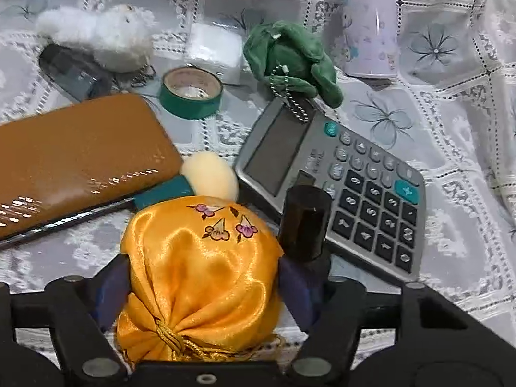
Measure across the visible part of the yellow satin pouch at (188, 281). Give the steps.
True size ≈ 5.3 cm
Edge pixels: (130, 280), (274, 284)
Size in pixels = sqrt((274 - 130)^2 + (284 - 280)^2) = 144 px
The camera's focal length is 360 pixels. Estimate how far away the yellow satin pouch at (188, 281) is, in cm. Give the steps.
Depth = focal length * true size / size in pixels = 360 * 5.3 / 144 = 13.2 cm
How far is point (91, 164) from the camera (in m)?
0.190
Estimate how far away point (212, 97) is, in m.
0.255
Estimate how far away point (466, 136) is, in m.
0.320
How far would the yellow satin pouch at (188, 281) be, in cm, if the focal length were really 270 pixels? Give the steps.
Depth = focal length * true size / size in pixels = 270 * 5.3 / 144 = 9.9 cm
